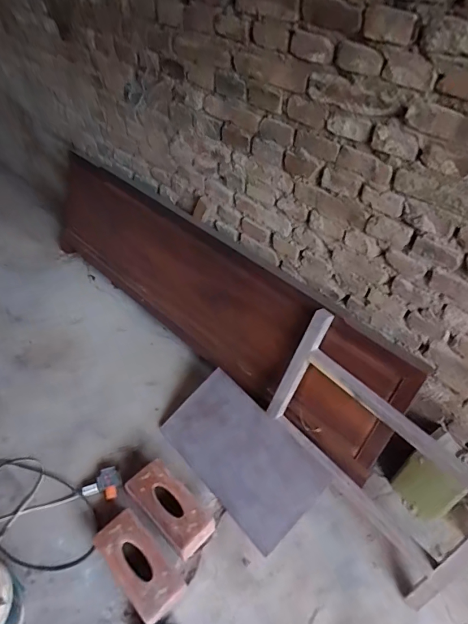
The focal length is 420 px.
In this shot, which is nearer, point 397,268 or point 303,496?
point 397,268

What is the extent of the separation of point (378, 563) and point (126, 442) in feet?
2.89

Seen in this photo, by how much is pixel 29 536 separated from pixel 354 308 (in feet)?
3.84

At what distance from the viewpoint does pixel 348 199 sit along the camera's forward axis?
1.10 metres

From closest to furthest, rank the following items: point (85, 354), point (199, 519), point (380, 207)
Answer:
point (380, 207)
point (199, 519)
point (85, 354)

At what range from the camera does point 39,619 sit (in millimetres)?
1080

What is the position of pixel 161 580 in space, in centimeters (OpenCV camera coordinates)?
(-18.3, 68.3, 105.8)

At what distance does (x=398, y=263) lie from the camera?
3.589 feet

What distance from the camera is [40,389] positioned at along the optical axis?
62.14 inches

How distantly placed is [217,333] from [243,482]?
1.988 ft

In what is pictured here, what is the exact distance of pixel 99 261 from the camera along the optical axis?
2.04 meters

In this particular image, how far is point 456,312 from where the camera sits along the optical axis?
1.04 metres

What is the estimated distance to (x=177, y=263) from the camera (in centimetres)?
177.5

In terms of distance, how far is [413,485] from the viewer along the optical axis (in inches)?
50.57

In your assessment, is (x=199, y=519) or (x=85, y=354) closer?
(x=199, y=519)

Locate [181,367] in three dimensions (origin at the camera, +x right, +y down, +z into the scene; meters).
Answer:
(-0.211, 0.225, 1.683)

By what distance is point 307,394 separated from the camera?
137.1cm

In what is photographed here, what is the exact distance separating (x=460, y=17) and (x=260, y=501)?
4.191 ft

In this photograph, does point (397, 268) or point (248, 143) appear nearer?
point (397, 268)

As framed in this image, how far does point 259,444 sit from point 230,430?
4.32 inches

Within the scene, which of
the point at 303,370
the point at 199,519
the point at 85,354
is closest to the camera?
the point at 199,519

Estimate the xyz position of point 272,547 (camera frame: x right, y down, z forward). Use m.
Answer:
(0.113, 0.687, 1.214)

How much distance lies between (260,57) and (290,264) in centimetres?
60.0
